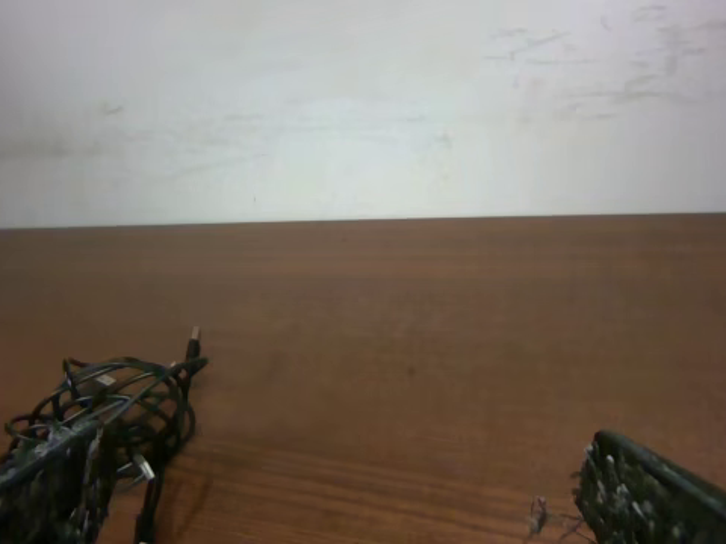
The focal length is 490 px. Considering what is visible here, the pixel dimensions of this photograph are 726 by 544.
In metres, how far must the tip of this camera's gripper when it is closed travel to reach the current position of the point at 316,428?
0.258

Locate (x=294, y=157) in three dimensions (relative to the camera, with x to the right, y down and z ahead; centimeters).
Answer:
(-9.0, -14.9, 64.1)

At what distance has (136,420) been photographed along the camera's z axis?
361 mm

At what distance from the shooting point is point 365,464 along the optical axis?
0.308 meters

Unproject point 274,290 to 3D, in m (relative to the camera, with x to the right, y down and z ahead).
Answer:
(-0.094, 0.020, 0.517)

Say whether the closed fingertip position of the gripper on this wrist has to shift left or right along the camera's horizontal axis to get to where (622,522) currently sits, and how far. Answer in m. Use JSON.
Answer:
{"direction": "right", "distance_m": 0.046}

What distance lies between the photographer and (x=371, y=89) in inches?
22.64

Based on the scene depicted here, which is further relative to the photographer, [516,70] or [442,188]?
[442,188]

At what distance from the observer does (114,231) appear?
74.4cm

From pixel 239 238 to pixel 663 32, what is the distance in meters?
0.527

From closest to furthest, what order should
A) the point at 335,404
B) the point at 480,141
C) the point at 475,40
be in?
the point at 335,404, the point at 475,40, the point at 480,141

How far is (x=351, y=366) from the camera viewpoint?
393mm

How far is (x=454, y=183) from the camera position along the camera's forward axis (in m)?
0.607

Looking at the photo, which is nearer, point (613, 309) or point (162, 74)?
point (613, 309)

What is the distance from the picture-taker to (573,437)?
307 mm

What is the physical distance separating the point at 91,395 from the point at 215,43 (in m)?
0.432

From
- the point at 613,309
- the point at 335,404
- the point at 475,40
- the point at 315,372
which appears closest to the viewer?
the point at 335,404

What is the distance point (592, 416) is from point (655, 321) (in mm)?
129

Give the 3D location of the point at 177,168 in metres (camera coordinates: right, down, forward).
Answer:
(-0.264, -0.147, 0.691)

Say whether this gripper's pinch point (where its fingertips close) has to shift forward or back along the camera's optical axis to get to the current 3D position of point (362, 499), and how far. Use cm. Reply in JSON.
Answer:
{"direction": "forward", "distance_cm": 19.2}

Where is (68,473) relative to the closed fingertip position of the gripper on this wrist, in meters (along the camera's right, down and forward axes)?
(-0.046, -0.001, -0.016)

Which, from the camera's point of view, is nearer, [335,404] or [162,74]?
[335,404]

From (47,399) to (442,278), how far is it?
14.23 inches

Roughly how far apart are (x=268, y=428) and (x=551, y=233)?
0.381m

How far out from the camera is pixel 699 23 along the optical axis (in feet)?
1.546

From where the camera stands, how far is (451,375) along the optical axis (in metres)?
0.370

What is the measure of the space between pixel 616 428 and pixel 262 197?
52.0 centimetres
